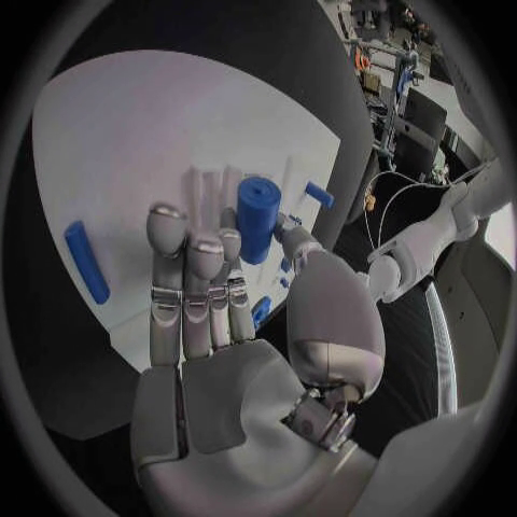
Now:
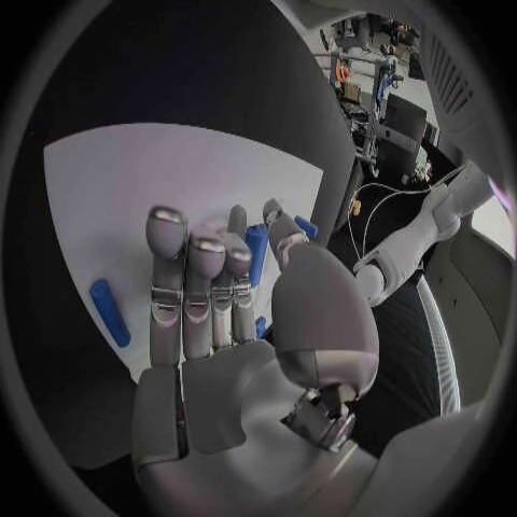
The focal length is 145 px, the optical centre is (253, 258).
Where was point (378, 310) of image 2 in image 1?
[387, 311]
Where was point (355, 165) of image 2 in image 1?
[373, 156]
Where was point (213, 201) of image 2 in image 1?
[214, 138]
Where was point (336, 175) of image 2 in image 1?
[354, 151]
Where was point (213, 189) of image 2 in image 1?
[215, 122]
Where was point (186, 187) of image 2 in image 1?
[182, 115]
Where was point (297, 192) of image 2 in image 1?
[314, 156]
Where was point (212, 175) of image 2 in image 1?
[214, 106]
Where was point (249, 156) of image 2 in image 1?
[259, 96]
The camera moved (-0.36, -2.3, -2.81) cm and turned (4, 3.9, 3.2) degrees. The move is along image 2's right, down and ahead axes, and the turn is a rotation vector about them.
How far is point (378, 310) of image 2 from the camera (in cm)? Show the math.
Match in image 1: (387, 311)
Lens distortion: too large to triangulate
Depth by eye: about 124.0 cm
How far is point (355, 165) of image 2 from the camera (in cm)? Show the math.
Match in image 1: (373, 156)
Lens distortion: too large to triangulate
Depth by eye: about 110.2 cm
